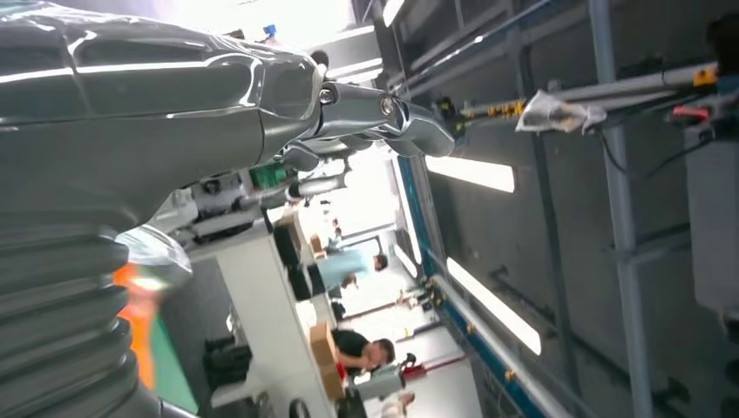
What's the depth of the spot at (264, 178) in this frame?
2.52 m
